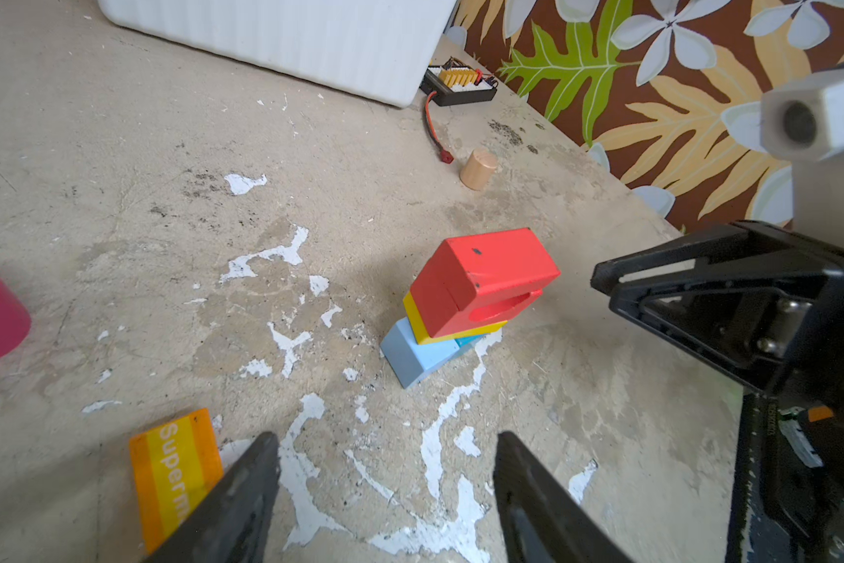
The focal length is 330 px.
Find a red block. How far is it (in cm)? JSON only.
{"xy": [485, 275], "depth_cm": 14.6}
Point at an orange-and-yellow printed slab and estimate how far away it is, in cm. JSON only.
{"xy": [175, 453], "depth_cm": 13.4}
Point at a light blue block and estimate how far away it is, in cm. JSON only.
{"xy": [413, 359], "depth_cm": 18.4}
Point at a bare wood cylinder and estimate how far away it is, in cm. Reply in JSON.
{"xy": [479, 168], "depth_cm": 34.0}
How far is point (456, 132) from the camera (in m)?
0.426
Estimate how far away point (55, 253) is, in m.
0.175
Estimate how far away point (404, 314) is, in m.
0.231
